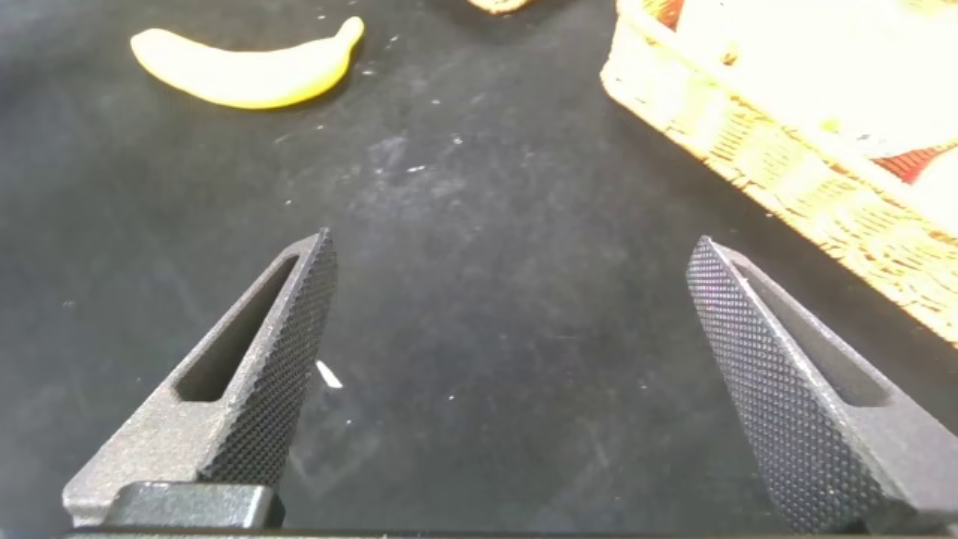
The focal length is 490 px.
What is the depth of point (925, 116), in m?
0.226
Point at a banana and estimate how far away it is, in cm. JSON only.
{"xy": [246, 68], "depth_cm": 35.3}
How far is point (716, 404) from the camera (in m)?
0.261
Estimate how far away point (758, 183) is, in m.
0.299
